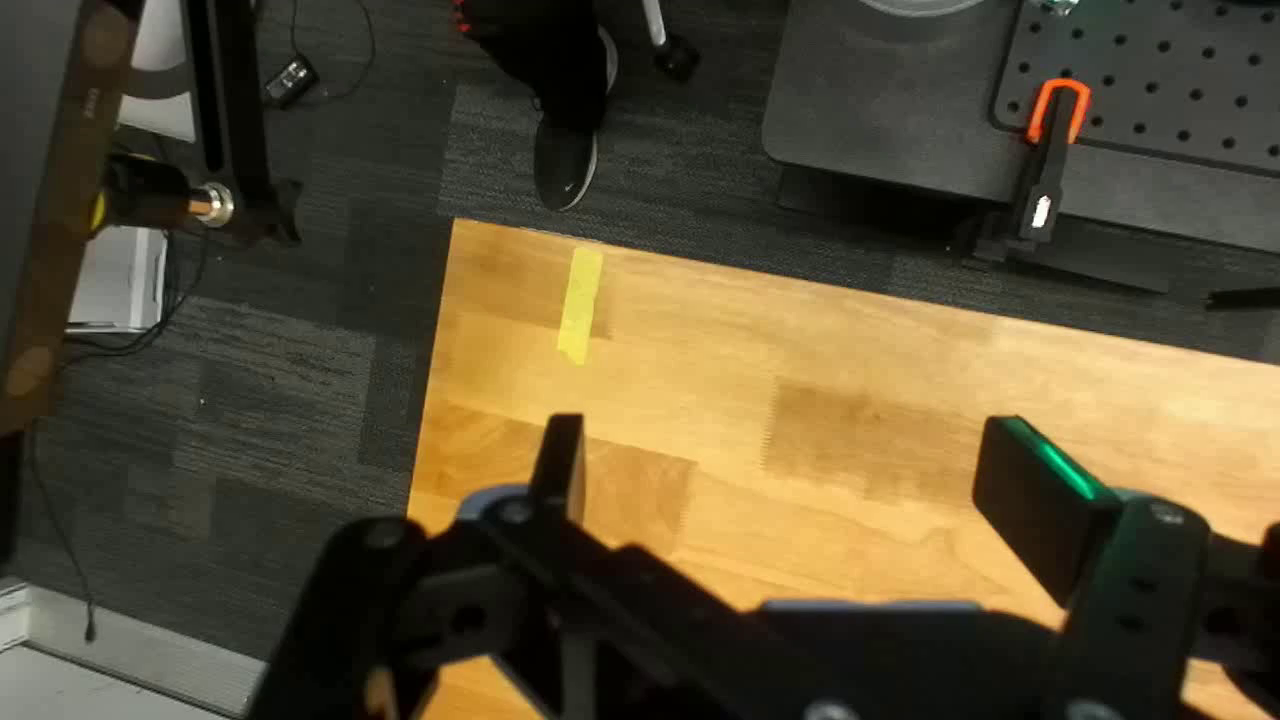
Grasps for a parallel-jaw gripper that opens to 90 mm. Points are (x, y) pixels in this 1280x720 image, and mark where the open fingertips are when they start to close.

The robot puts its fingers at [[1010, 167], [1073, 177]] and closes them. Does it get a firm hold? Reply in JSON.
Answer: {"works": true}

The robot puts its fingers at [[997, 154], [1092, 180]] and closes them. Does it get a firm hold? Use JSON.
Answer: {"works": true}

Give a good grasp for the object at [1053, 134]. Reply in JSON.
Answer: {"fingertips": [[1012, 160], [1074, 171]]}

